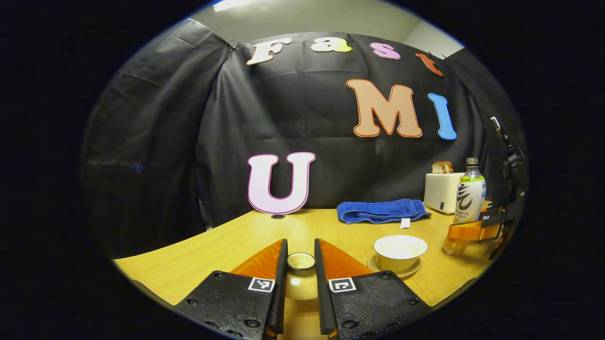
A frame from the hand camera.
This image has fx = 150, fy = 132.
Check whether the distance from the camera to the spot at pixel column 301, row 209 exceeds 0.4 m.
yes
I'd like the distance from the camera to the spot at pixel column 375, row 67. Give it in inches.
The distance between the lens and the spot at pixel column 375, row 67 is 22.7 in.
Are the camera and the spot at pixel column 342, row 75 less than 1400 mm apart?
yes
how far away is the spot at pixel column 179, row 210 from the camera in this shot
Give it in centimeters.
Measured from the camera, the spot at pixel column 179, row 210 is 46.2 cm away.
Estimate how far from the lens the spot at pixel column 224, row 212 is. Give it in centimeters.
The depth of the spot at pixel column 224, row 212 is 62.9 cm.
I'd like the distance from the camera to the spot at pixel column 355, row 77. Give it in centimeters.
The distance from the camera to the spot at pixel column 355, row 77 is 59.8 cm.
